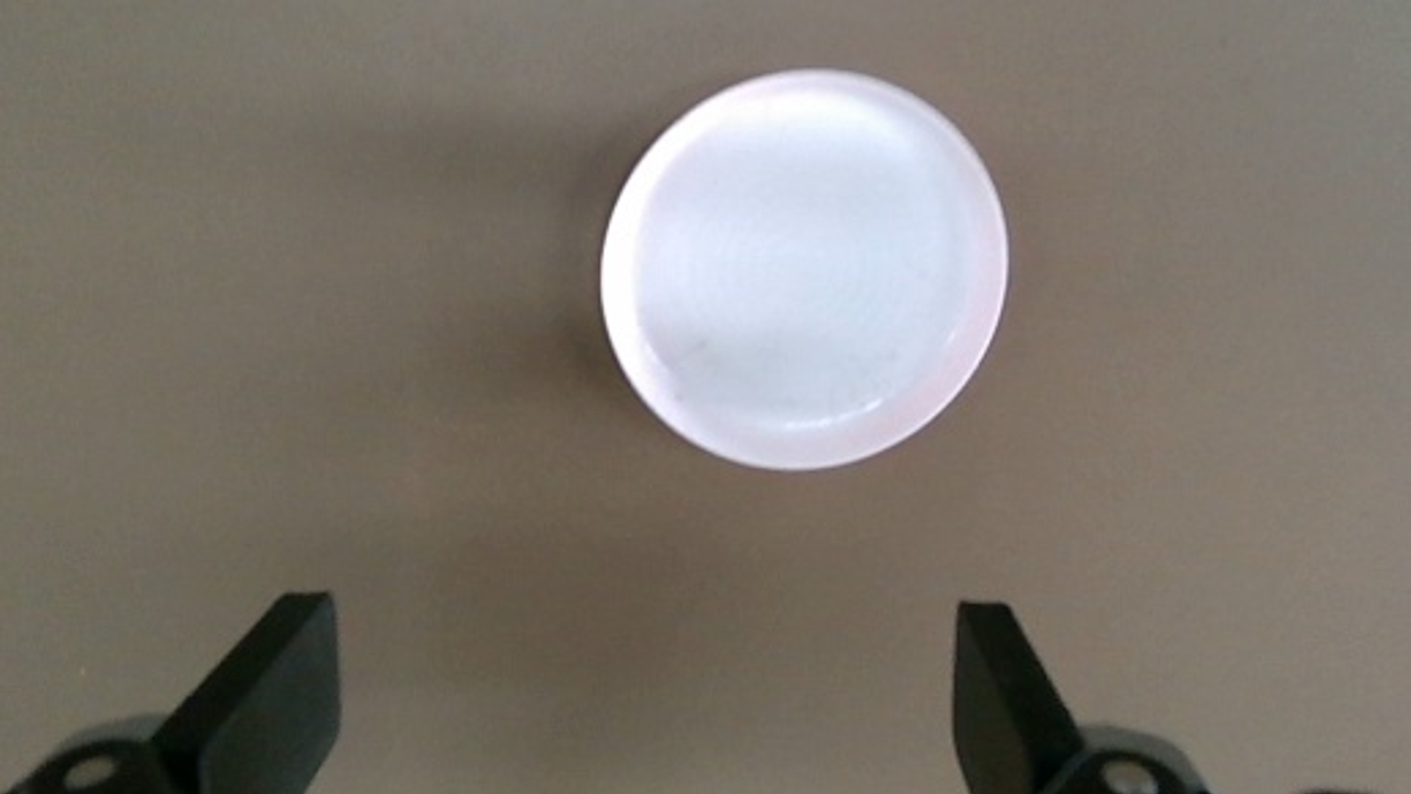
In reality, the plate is 7.2 inches wide.
